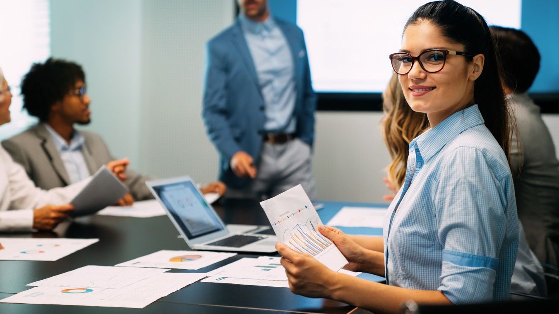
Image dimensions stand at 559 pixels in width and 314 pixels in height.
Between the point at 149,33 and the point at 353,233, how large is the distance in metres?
3.24

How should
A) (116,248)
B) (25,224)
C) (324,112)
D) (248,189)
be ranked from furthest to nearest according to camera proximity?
(324,112), (248,189), (25,224), (116,248)

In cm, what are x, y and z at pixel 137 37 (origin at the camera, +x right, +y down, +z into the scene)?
(-115, -97, 487)

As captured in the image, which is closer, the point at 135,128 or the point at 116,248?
the point at 116,248

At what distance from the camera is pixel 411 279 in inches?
49.8

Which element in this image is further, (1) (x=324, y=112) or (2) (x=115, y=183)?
(1) (x=324, y=112)

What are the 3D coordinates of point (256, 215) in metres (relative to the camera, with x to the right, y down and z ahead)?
(-0.10, 0.26, 2.67)

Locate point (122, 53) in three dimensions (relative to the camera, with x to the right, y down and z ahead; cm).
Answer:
(-126, -83, 486)

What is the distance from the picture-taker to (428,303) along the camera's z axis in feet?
3.73

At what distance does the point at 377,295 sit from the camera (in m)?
1.20

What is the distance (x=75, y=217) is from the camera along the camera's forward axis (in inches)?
102

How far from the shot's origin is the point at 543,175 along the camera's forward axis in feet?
7.50

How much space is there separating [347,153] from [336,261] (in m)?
3.29

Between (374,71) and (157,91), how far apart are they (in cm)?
175

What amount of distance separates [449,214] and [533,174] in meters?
1.32

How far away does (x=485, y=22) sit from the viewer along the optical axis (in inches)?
51.6

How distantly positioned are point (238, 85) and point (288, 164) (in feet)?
1.90

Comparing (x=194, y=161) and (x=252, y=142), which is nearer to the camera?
(x=252, y=142)

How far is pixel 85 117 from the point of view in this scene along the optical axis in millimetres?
3289

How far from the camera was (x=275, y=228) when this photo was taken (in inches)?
52.0

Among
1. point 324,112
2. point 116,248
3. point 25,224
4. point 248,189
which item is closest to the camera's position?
point 116,248

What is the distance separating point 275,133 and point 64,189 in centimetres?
140

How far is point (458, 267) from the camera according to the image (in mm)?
1102
